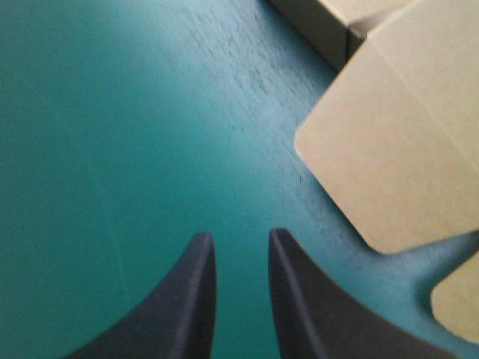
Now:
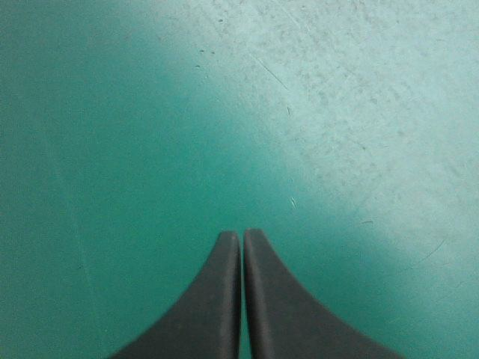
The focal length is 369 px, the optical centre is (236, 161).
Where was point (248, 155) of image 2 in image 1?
[267, 212]
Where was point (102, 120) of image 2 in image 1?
[148, 175]
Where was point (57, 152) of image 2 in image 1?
[108, 199]
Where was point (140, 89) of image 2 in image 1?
[181, 152]
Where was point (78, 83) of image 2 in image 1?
[130, 144]
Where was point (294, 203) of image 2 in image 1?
hidden
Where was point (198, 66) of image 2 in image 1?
[230, 138]
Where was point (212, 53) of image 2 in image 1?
[241, 129]
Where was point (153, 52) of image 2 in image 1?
[193, 124]
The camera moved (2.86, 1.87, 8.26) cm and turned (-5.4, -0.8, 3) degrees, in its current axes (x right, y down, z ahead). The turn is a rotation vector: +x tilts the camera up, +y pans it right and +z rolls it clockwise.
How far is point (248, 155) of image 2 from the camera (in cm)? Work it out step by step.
Match in image 1: (267, 212)
Lens distortion: small
Corrected for the turn = (267, 212) rotated by (5.4, 0.8, -3) degrees = (274, 175)
Shift in x = 274 - 248 = 26 px
Pixels from centre = 274 - 236 = 38 px
Depth = (focal length · move right - pixels from centre · move ahead) / shift = (369 · 2.86 - 38 · 8.26) / 26 = (1055.34 - 313.88) / 26 = 741.46 / 26 = 28.5 cm
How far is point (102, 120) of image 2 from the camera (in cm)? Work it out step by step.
Match in image 1: (148, 175)
Lens distortion: small
Corrected for the turn = (148, 175) rotated by (5.4, 0.8, -3) degrees = (153, 145)
Shift in x = 153 - 102 = 51 px
Pixels from centre = 153 - 236 = -83 px
Depth = (focal length · move right - pixels from centre · move ahead) / shift = (369 · 2.86 - (-83) · 8.26) / 51 = (1055.34 - (-685.58)) / 51 = 1740.92 / 51 = 34.1 cm
